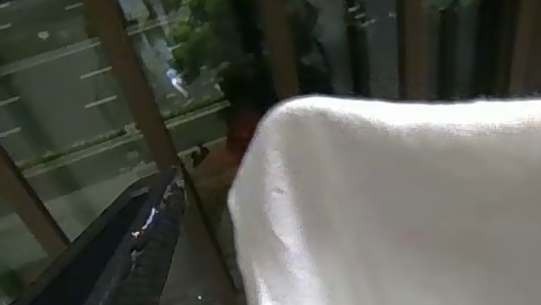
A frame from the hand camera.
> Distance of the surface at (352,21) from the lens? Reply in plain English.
Close to 62.3 centimetres.
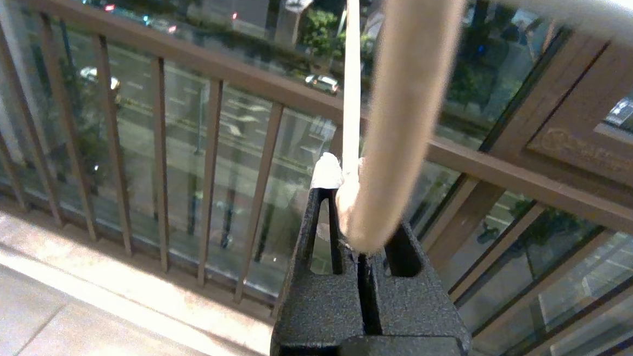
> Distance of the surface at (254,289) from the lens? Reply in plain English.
Close to 111.1 centimetres.
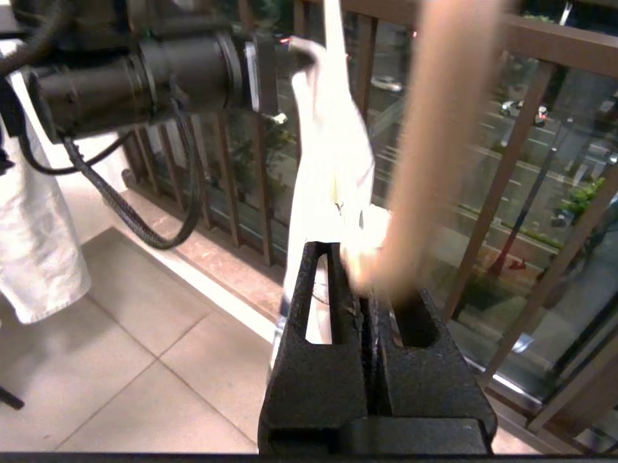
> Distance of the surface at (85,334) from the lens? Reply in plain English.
Close to 148.2 centimetres.
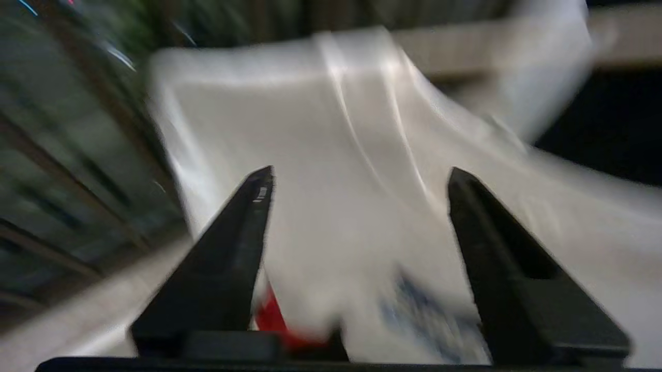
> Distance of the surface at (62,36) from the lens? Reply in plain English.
Close to 44.4 centimetres.
